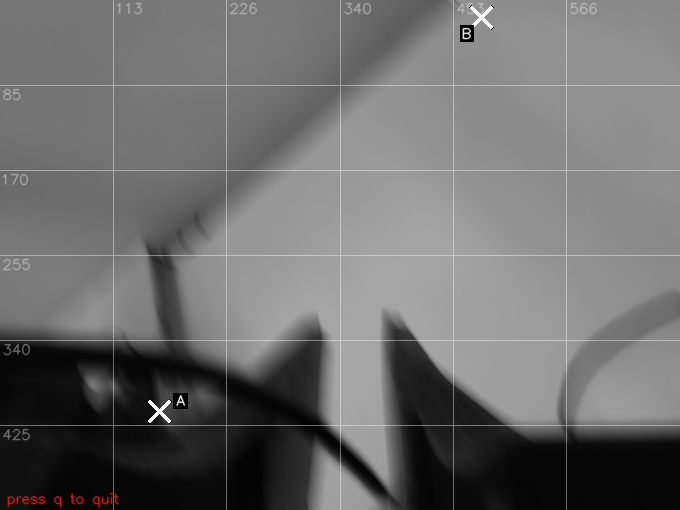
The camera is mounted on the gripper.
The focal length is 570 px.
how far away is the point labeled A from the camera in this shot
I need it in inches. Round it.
About 21 in from the camera.

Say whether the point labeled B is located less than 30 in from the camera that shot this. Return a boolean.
true

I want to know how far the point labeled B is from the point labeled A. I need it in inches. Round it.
About 19 in, straight-line.

